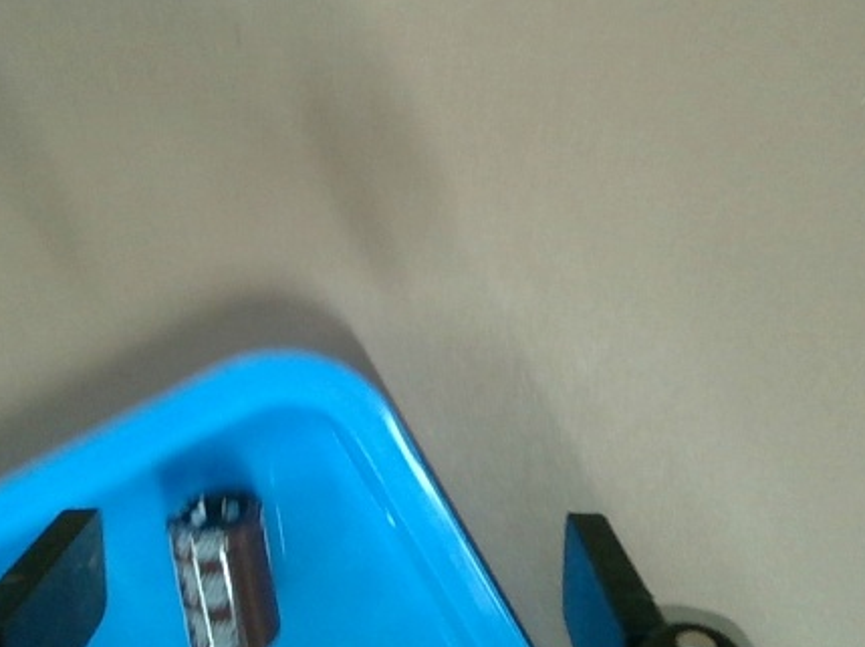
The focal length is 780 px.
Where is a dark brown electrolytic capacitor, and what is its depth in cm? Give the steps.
Location: (218, 533)
Edges: (179, 586), (269, 571)
Span in the image = √((269 − 179)² + (586 − 571)²) = 91 px
Physical span ≈ 2.7 cm
Distance from the camera = focal length × physical span ÷ span in the image = 780 × 2.7 ÷ 91 = 23.1 cm
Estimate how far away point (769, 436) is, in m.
0.262
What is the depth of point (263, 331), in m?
0.249
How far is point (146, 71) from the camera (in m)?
0.232
